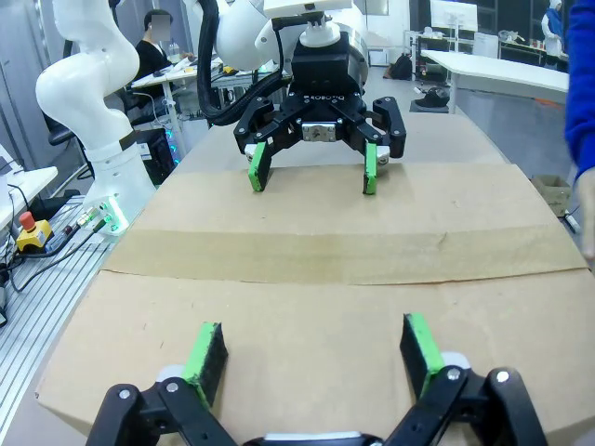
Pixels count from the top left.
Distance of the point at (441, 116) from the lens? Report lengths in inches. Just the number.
26.5
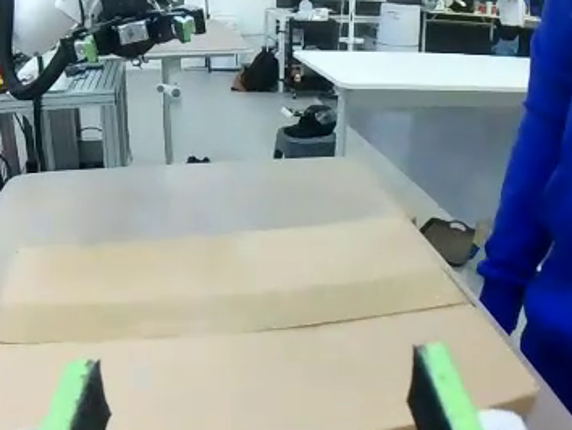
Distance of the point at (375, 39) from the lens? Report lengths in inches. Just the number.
214.3
